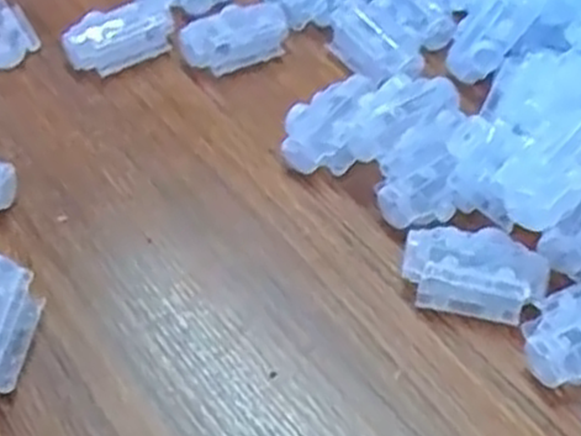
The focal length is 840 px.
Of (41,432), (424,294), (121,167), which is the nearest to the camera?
(41,432)

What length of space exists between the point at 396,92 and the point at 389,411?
0.579 feet

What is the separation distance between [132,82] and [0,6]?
10.6cm

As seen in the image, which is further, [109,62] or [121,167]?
[109,62]

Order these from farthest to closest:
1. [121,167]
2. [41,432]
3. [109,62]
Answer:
[109,62]
[121,167]
[41,432]

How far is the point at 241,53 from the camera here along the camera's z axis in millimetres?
529

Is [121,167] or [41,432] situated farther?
[121,167]

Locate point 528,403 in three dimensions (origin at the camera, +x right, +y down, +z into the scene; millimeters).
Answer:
(109, 85, 385)

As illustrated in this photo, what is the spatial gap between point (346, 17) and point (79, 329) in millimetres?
268

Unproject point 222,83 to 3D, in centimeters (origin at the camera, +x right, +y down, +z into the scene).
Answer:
(-4.3, -8.5, 53.0)

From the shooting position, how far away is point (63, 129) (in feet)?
1.624

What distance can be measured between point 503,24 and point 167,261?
24.3 centimetres

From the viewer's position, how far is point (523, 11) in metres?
0.493

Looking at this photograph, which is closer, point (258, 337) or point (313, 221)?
point (258, 337)

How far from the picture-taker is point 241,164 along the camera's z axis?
0.488 metres

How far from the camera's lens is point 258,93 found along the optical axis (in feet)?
1.717

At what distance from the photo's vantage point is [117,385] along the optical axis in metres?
0.391

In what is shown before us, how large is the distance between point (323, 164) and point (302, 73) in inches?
3.71

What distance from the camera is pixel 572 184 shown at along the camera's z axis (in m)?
0.387

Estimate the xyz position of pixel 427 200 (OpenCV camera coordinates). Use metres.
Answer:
(0.072, -0.009, 0.440)

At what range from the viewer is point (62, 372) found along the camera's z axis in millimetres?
395

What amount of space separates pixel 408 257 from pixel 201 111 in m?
0.170

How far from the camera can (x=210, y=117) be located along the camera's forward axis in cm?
50.9
